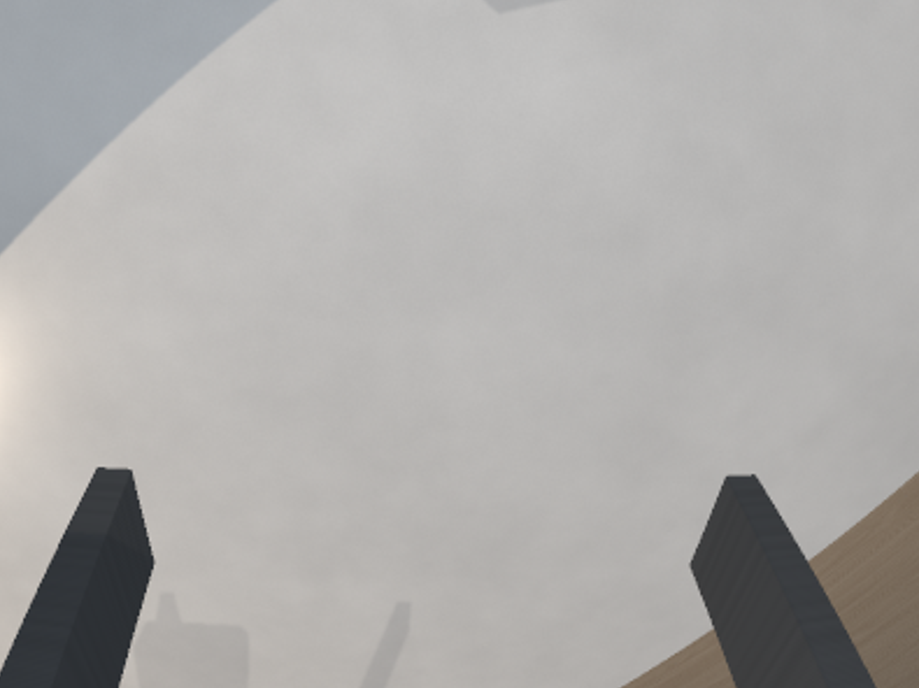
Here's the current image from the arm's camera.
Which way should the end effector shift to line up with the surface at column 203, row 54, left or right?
left
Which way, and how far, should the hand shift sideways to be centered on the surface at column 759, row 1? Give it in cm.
9.9 right
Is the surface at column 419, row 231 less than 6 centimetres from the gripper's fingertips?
no
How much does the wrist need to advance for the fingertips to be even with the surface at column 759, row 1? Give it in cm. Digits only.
12.3
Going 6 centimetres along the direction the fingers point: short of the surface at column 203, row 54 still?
yes
